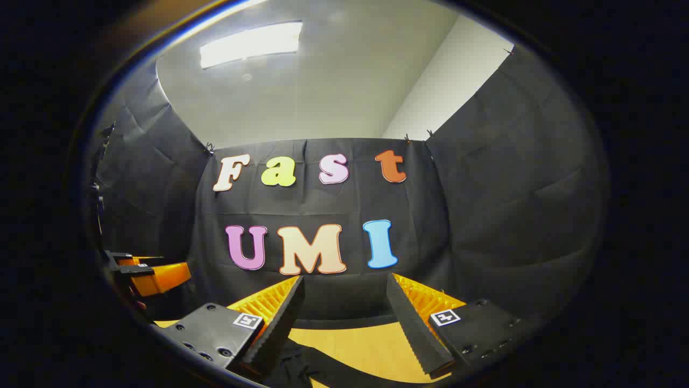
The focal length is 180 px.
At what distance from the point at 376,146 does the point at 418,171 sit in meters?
0.356

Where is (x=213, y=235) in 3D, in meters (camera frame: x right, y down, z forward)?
(-0.800, 0.178, 0.892)

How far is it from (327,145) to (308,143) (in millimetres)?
143

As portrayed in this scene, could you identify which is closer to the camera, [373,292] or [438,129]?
[373,292]

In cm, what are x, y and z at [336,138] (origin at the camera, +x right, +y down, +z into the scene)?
(-3.3, -60.2, 121.2)

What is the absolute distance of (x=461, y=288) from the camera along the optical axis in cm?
75.1

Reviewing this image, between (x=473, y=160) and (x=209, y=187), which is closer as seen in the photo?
(x=473, y=160)

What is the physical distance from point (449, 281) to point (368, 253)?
21.20 inches

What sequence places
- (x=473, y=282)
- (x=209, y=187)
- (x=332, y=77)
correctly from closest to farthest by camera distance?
(x=473, y=282) < (x=209, y=187) < (x=332, y=77)

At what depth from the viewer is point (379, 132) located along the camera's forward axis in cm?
239.7

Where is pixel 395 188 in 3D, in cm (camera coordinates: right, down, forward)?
(33.8, -15.7, 105.2)

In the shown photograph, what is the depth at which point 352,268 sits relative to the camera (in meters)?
0.870

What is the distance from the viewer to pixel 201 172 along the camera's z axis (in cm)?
99.2

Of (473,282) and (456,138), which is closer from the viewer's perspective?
(473,282)

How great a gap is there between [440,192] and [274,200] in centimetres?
106.8

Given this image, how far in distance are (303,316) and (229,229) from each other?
0.716 m

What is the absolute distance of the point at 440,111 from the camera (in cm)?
118.7

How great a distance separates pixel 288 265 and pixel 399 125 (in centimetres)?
214.5

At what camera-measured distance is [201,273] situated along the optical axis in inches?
31.31

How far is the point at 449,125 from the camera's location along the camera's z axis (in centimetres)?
99.8

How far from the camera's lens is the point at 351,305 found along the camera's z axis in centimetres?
81.0

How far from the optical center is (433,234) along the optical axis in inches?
36.65

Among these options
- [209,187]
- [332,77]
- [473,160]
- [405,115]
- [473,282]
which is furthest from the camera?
[405,115]
